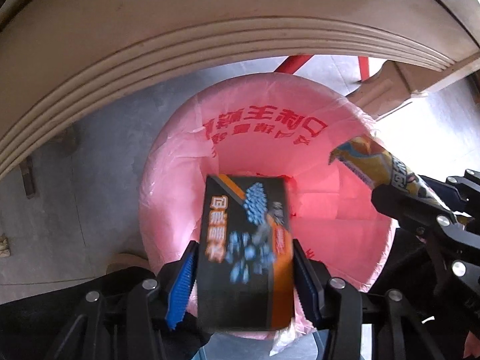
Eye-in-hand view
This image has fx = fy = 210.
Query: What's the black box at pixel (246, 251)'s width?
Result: Something like 0.048 m.
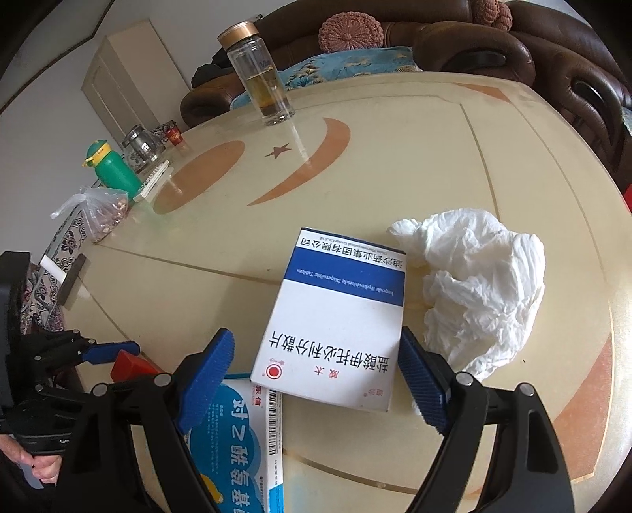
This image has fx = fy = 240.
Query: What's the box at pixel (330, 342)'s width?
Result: Something like 0.060 m.
